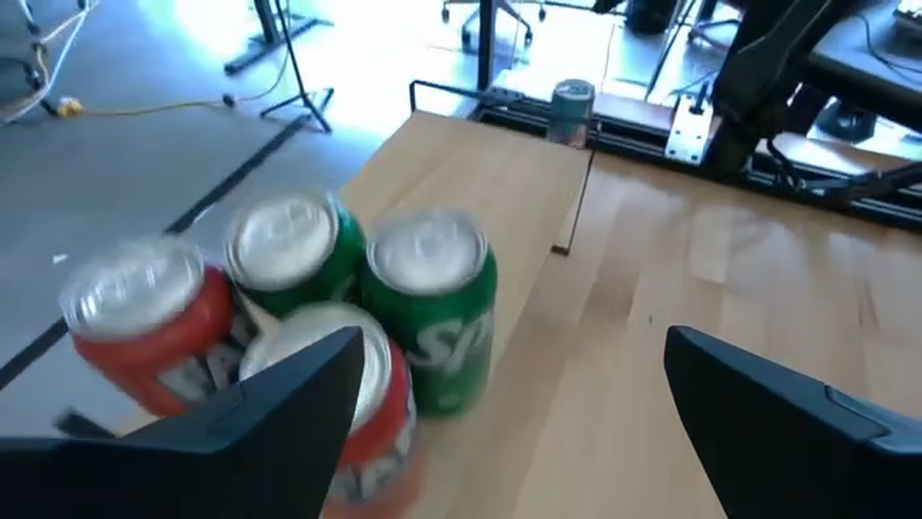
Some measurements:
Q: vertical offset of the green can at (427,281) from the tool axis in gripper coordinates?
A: Down: 20 mm.
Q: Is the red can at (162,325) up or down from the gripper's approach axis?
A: Down.
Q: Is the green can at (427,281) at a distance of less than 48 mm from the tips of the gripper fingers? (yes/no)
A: No.
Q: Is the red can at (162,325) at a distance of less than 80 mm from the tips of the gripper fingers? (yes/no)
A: No.
